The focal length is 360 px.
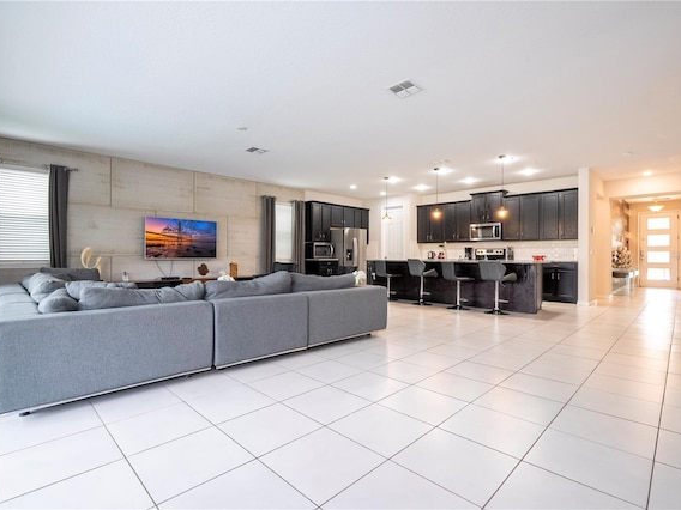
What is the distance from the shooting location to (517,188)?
28.3ft

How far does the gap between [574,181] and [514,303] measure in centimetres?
339

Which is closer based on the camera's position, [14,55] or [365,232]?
[14,55]

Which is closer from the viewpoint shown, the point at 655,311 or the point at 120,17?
the point at 120,17

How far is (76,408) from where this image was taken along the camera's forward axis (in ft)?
7.78

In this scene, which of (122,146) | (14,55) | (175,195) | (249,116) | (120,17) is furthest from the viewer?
(175,195)

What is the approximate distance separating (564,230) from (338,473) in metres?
8.01

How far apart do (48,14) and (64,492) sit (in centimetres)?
310

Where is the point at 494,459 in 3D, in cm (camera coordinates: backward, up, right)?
(-183, -104, 78)

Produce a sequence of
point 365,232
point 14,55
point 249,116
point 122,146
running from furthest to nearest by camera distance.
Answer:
point 365,232
point 122,146
point 249,116
point 14,55

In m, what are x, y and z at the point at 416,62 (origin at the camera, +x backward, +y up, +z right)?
(-3.21, 1.72, 0.68)

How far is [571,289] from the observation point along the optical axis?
7.63 m

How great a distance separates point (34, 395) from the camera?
7.24ft

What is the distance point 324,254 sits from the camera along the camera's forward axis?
31.3 ft

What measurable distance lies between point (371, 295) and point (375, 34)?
107 inches

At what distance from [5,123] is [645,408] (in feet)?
24.2

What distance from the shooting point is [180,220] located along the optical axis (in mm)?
7018

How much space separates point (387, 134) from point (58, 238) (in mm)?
5397

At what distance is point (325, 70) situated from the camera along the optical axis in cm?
333

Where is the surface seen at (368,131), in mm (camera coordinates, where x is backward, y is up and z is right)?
(-4966, 1727, 386)

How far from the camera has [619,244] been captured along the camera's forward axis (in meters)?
11.2

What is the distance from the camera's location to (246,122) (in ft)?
15.3

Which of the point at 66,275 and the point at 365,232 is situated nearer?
the point at 66,275
